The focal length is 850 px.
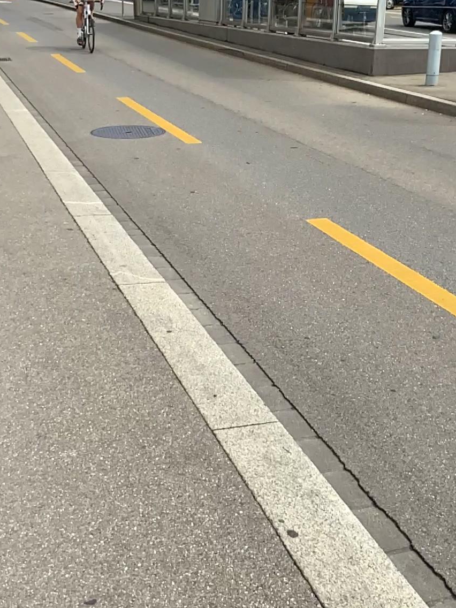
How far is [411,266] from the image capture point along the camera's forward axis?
4739 mm

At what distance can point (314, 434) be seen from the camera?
119 inches

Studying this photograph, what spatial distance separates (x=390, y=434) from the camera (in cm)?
302

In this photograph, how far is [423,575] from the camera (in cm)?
231

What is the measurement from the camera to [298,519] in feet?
7.80

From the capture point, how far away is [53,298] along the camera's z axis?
12.8 ft

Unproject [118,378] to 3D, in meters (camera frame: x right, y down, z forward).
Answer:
(-0.40, 0.28, 3.16)

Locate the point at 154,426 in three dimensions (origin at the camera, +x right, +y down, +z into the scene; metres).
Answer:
(-0.24, 0.41, 2.83)

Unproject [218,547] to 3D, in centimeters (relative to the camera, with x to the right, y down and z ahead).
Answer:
(-2, 64, 224)

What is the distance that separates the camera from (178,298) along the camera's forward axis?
4117mm

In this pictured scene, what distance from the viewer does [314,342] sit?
378cm

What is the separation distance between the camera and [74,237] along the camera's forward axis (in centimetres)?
480
